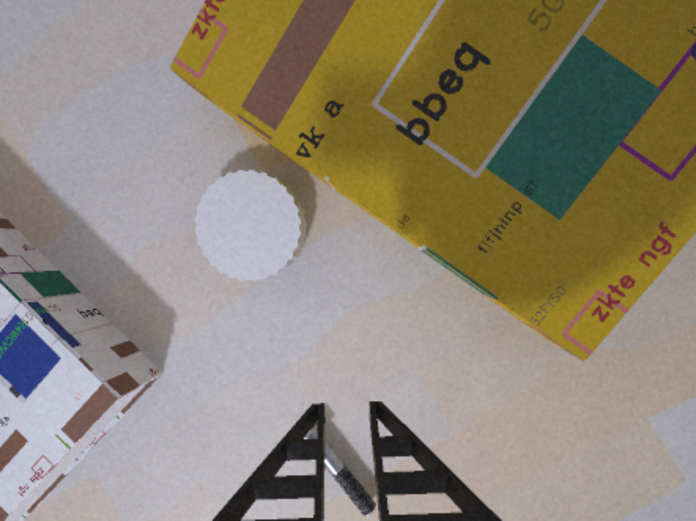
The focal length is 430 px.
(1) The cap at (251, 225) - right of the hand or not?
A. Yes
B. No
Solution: B. No
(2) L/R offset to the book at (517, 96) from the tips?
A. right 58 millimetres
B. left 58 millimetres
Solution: A. right 58 millimetres
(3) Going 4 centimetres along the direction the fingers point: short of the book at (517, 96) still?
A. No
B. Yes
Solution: B. Yes
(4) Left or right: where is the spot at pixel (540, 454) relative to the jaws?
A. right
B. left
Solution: A. right
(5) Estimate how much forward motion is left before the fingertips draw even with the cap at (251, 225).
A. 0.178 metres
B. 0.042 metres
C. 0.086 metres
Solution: C. 0.086 metres
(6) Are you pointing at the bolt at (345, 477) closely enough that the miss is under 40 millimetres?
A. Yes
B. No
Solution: B. No
